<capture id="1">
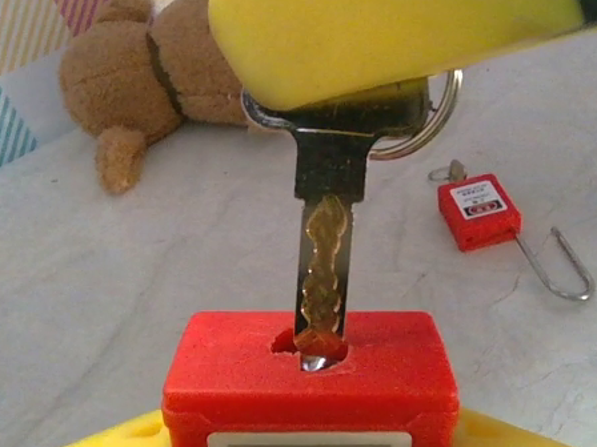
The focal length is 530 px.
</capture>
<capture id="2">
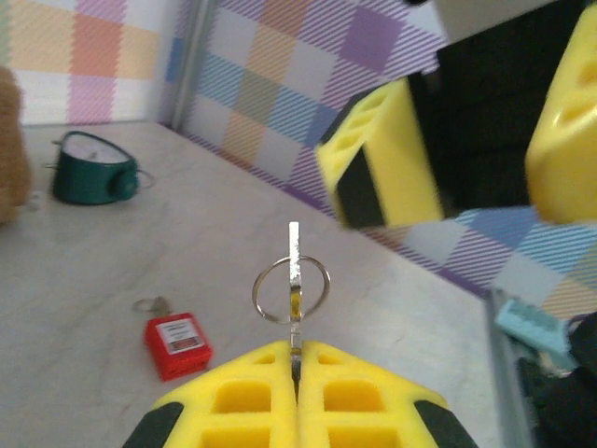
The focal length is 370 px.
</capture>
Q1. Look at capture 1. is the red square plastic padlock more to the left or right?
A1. right

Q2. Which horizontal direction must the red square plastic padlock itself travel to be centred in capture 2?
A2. right

